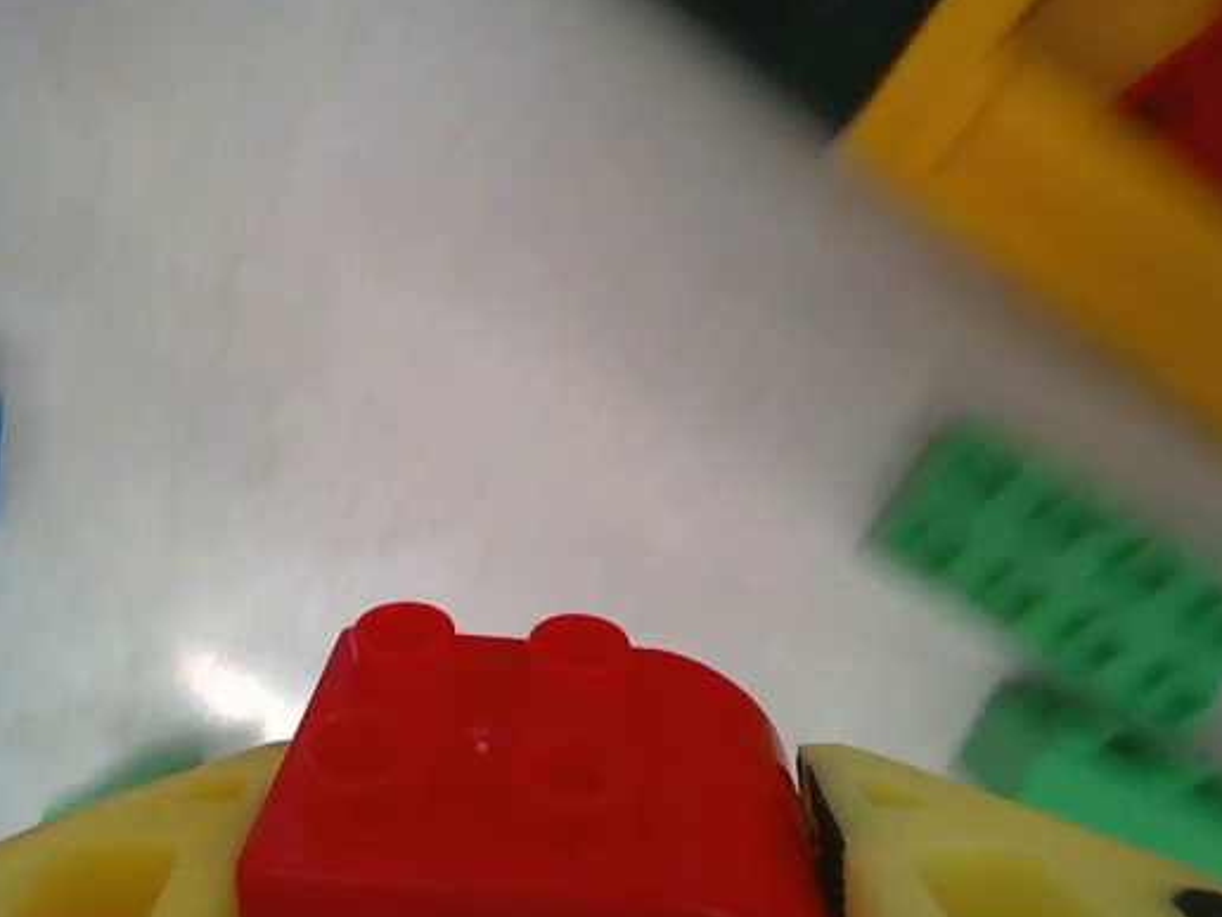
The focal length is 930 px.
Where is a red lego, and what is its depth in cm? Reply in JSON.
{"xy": [552, 821], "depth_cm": 6.9}
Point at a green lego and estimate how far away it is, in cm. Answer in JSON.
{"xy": [1114, 607], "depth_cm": 16.8}
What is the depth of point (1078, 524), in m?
0.168
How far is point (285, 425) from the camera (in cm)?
21.4
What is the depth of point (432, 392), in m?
0.208
